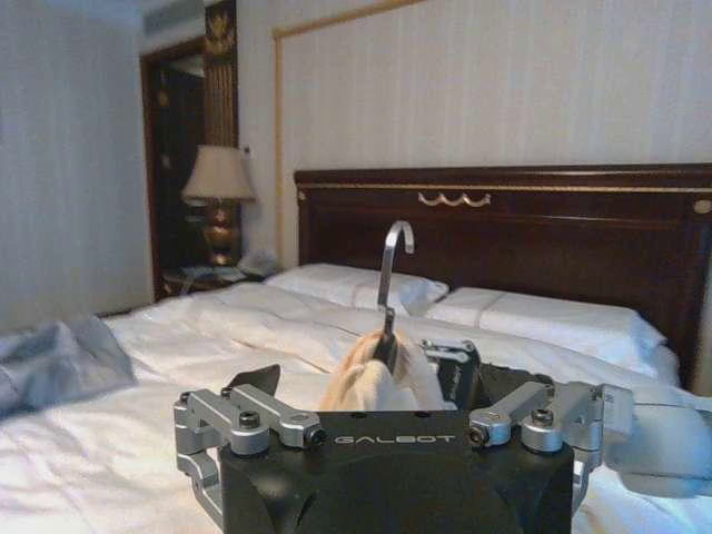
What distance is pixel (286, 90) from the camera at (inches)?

101.2 in

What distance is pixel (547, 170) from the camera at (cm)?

173.2 cm

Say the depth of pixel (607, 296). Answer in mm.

1686 mm

